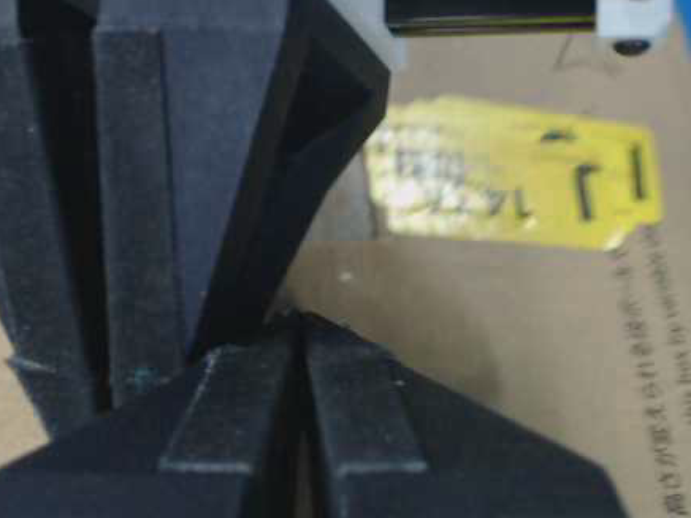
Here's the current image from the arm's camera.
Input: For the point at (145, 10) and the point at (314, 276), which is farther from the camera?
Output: That would be the point at (314, 276).
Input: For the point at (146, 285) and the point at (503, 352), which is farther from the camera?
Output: That would be the point at (503, 352).
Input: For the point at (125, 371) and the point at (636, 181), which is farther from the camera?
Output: That would be the point at (636, 181).
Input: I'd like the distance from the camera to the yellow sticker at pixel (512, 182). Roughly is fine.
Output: That's 21cm.
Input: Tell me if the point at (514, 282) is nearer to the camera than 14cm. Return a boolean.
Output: false
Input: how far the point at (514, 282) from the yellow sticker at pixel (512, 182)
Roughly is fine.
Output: That's roughly 2cm.
